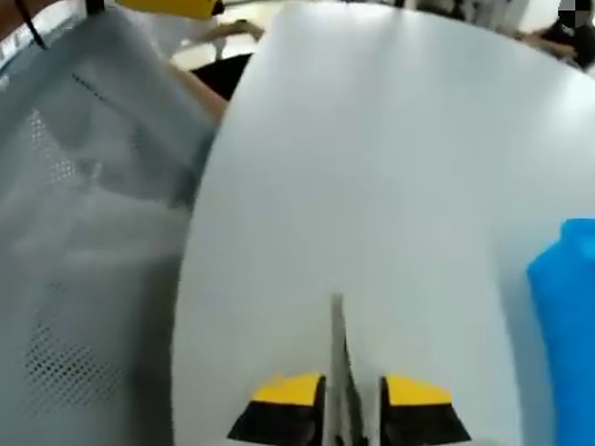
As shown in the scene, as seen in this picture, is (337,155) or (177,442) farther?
(337,155)

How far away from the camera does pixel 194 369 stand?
0.425 feet

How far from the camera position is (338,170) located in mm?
192

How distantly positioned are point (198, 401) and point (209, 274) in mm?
74

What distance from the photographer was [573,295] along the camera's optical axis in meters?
0.090

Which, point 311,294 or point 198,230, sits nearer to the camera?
point 311,294

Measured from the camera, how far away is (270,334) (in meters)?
0.137

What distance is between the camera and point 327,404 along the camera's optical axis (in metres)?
0.115

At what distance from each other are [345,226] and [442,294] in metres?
0.071

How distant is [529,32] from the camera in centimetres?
94.9

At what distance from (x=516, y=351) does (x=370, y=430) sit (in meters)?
0.098

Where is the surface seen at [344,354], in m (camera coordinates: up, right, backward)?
(-0.066, 0.022, -0.128)

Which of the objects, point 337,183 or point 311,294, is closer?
point 311,294

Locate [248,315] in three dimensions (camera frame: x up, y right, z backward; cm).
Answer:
(-4.9, -2.8, -14.4)

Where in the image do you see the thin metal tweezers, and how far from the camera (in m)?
(336, 349), 0.130 m

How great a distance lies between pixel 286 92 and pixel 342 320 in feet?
0.701

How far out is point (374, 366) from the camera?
4.87 inches

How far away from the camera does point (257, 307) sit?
146mm
